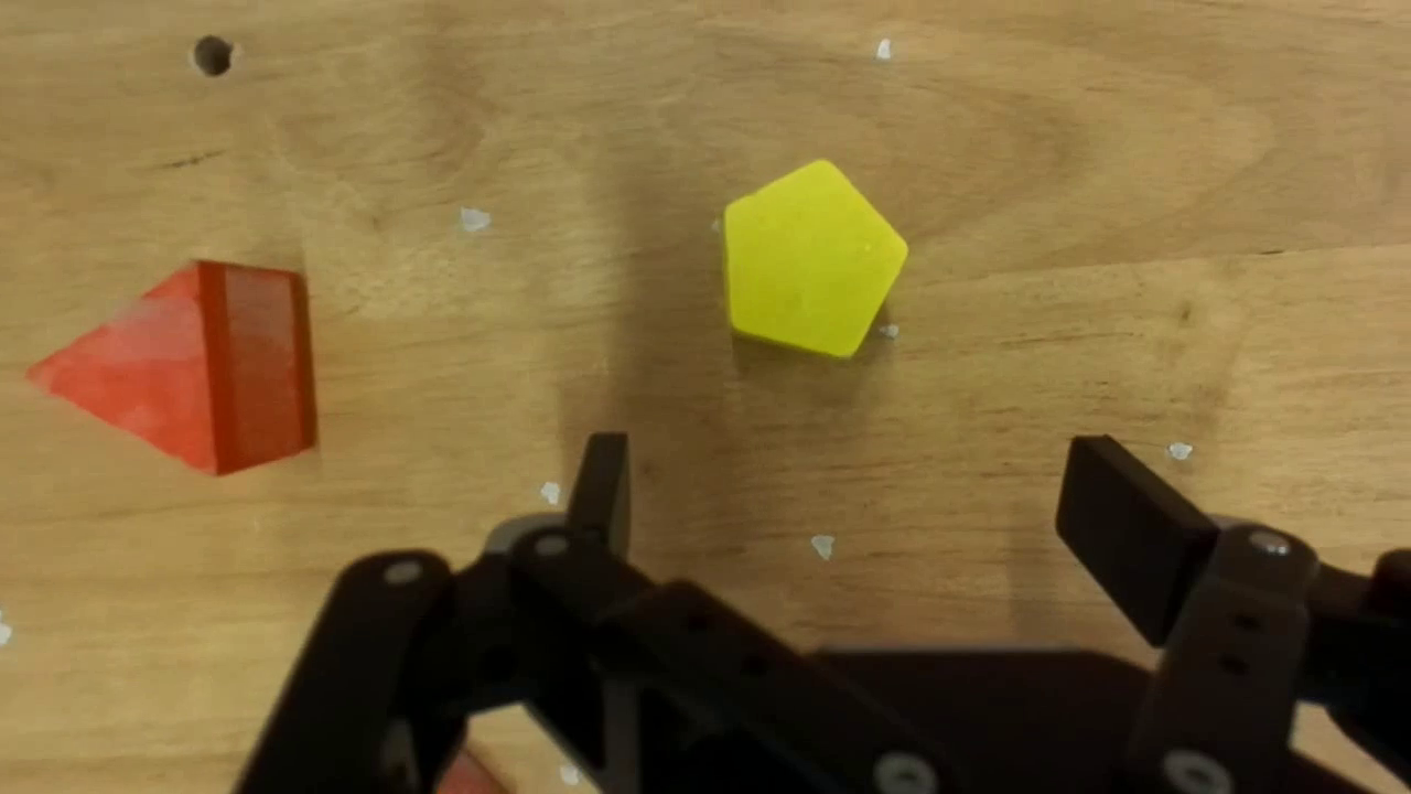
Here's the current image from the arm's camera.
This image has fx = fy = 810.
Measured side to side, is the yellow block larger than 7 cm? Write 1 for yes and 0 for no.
0
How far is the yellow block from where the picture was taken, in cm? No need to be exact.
Somewhere near 18 cm.
